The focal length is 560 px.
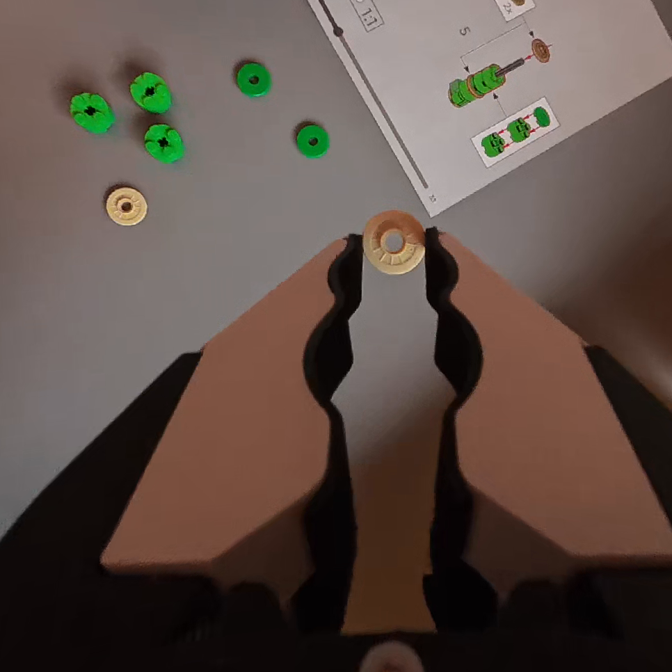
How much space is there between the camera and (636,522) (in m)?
0.066

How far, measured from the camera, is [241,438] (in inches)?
3.26

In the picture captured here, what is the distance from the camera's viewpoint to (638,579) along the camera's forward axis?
61 millimetres

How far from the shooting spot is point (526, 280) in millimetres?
293

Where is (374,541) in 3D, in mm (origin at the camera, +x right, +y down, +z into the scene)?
(23, 104, 299)

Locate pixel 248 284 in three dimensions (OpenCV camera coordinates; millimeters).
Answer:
(-40, -27, 282)

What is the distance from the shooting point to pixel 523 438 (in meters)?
0.078

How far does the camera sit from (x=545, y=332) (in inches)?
3.79

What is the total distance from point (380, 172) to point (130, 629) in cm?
25.1

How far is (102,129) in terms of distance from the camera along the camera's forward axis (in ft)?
0.872

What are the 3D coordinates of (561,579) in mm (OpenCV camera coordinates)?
(26, 27, 63)

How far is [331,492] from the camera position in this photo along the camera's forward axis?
0.245 ft

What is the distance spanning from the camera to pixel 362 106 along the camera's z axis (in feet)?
0.913
